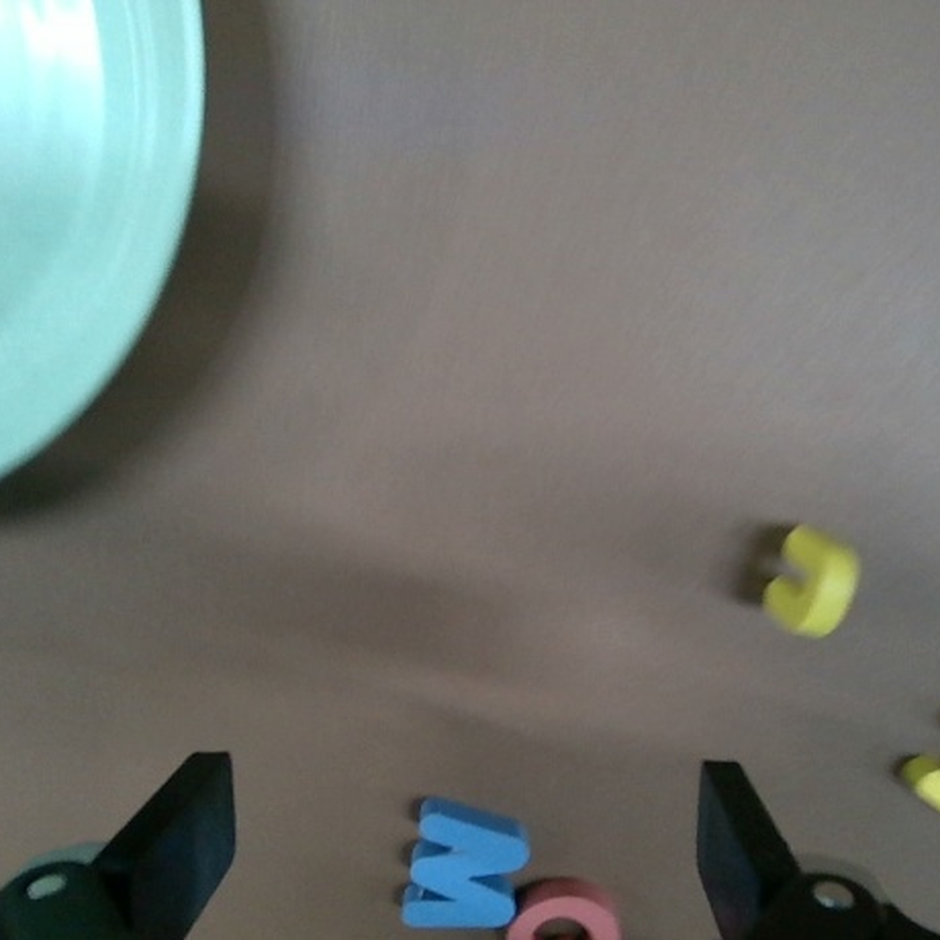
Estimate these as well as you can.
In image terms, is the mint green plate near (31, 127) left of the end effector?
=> yep
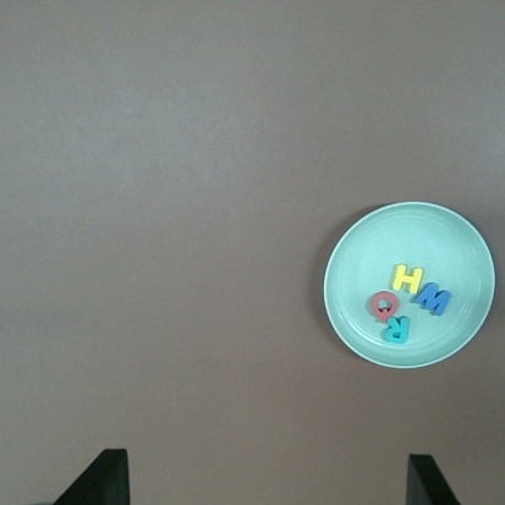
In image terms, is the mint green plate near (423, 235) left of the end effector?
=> nope
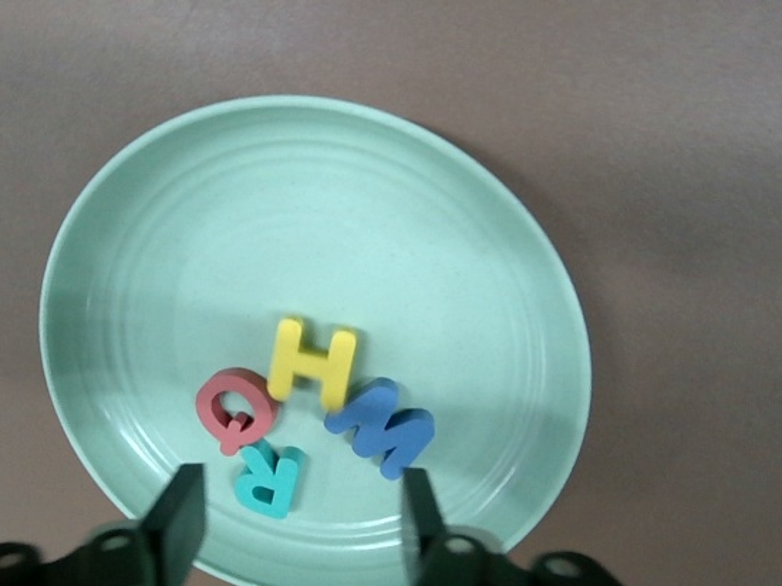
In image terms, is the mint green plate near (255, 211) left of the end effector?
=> yep
